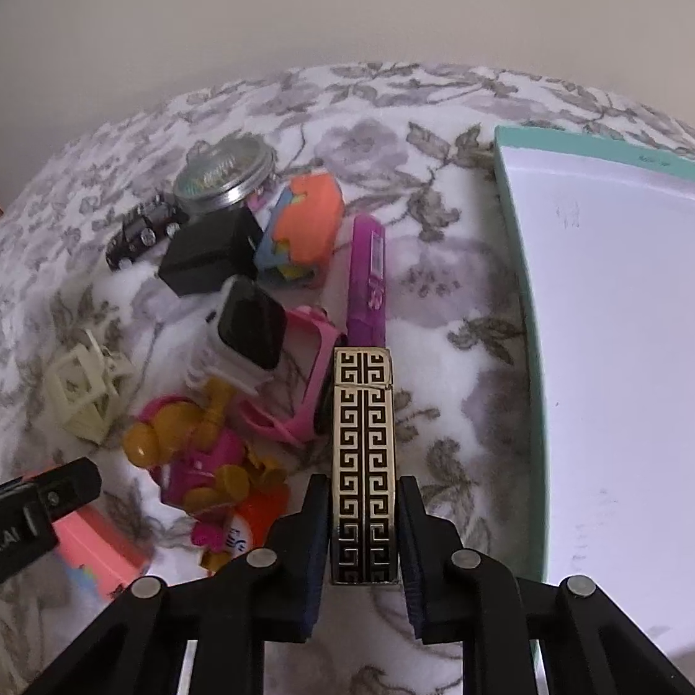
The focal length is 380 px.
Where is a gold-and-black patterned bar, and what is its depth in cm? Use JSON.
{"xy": [363, 535], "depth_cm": 10.4}
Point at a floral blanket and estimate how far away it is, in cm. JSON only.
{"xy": [404, 134], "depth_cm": 22.2}
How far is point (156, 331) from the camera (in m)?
0.20
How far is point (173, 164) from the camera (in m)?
0.28
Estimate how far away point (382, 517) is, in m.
0.11
